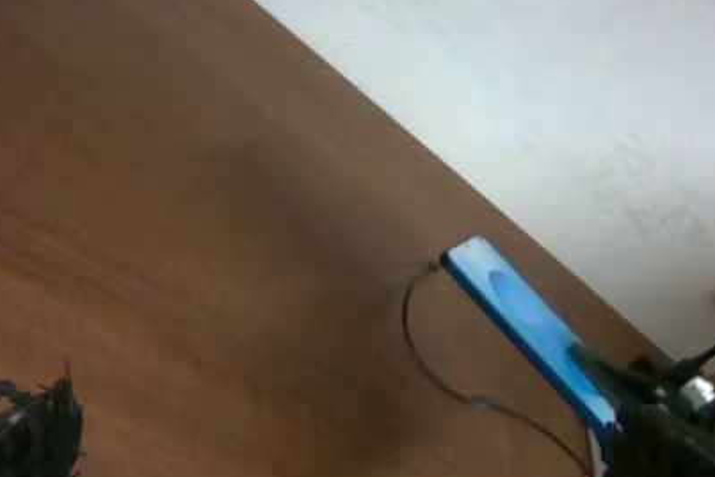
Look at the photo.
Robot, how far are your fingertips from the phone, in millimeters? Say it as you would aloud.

three hundred two millimetres

